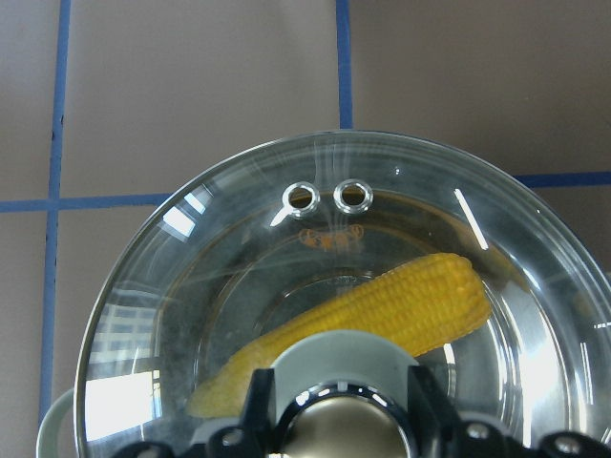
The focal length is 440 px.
Query: Give the depth of the lid at 172,285 relative to the camera.
Result: Around 22.7 cm.
Query: Estimate the distance from the camera to the corn at 411,305.
Result: Around 23.3 cm.
Query: Checking: how far is the surface at 358,299 from my camera right now?
Result: Around 24.2 cm.
Query: How much farther off is the surface at 145,132 than the surface at 535,368?
Result: Around 14.0 cm.
Query: Depth to the surface at 208,133, please.
Result: Around 35.8 cm.
Query: Say whether the surface at 488,240 is located less than 9 cm from the camera that shot this. Yes or no?
Result: No.
